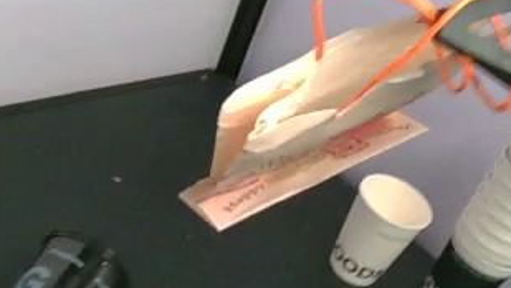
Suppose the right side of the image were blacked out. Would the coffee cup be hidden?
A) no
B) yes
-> B)
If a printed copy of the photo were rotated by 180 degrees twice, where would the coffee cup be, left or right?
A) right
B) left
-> A)
